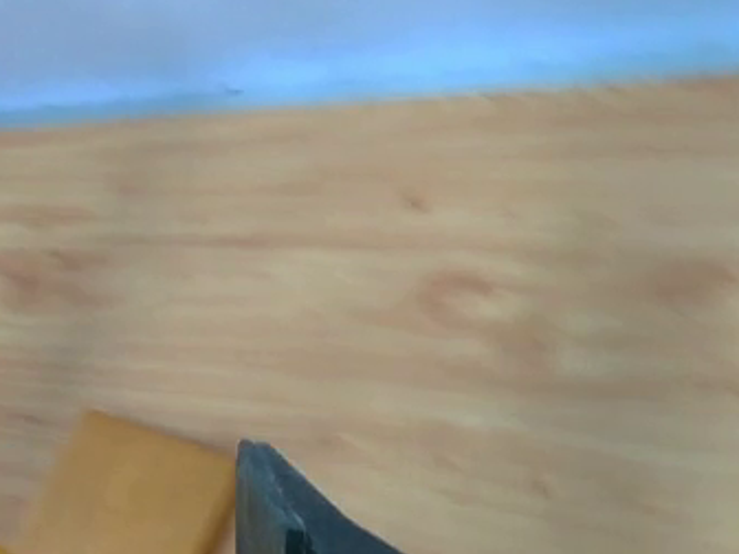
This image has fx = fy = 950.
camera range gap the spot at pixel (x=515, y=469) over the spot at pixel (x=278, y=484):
14.8 inches
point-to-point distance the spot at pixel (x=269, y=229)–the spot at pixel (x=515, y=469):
9.0 inches
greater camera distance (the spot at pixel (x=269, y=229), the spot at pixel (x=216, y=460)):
the spot at pixel (x=269, y=229)
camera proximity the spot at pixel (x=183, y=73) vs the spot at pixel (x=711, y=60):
the spot at pixel (x=711, y=60)
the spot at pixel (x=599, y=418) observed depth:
19.7 inches
